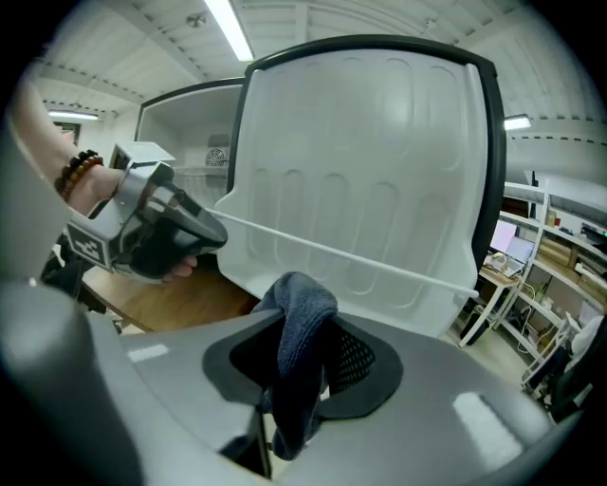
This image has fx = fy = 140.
Question: distance from camera to pixel (278,287)?
[A] 0.07 m
[B] 0.18 m
[C] 0.04 m
[D] 0.11 m
Answer: D

Question: distance from camera to pixel (343,293)?
[A] 0.10 m
[B] 0.20 m
Answer: B

Question: distance from camera to pixel (219,299)?
[A] 0.12 m
[B] 0.18 m
[C] 0.27 m
Answer: C

Question: distance from camera to pixel (414,213)?
[A] 0.24 m
[B] 0.08 m
[C] 0.42 m
[D] 0.14 m
Answer: D

Question: distance from camera to pixel (194,322)?
[A] 0.10 m
[B] 0.21 m
Answer: B

Question: distance from camera to pixel (179,165)?
[A] 0.25 m
[B] 0.43 m
Answer: B

